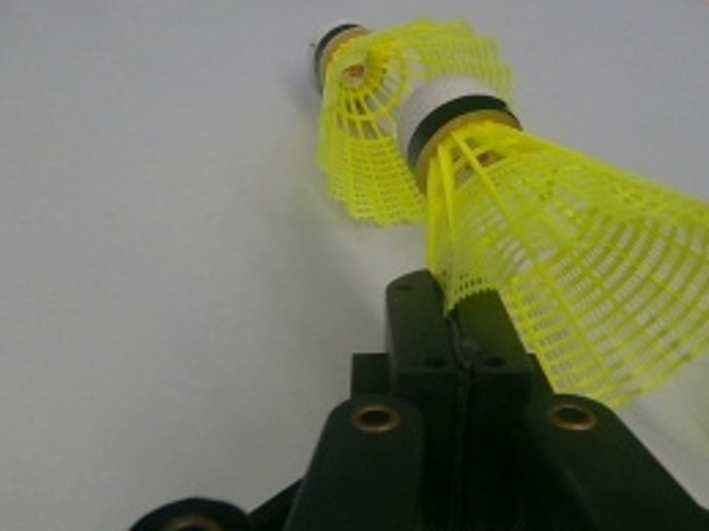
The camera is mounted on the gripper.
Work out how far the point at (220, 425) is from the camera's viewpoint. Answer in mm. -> 148 mm
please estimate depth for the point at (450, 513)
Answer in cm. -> 7.5 cm
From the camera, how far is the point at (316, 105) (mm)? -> 226 mm
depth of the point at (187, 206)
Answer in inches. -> 7.4 in
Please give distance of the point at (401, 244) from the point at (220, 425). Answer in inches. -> 3.2 in
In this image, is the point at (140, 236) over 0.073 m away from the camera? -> yes
